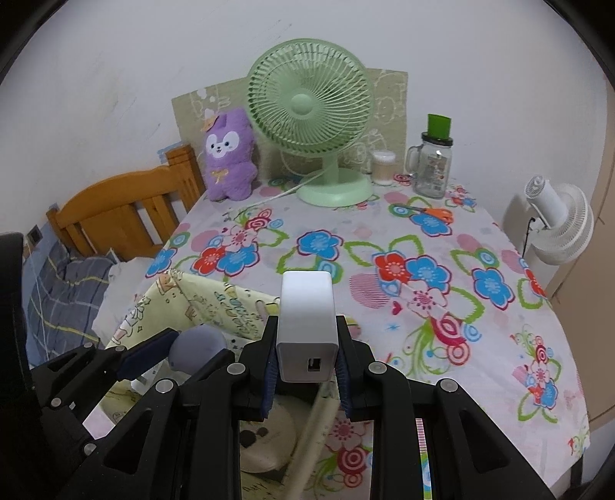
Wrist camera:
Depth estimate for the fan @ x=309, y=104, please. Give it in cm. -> 29.4cm
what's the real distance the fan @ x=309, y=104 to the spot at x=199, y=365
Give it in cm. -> 35.0cm
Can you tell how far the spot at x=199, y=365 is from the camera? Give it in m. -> 0.131m
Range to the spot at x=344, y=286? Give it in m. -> 0.307m
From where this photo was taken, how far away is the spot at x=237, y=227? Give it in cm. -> 43.9cm
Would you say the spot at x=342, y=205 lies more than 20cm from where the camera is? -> yep
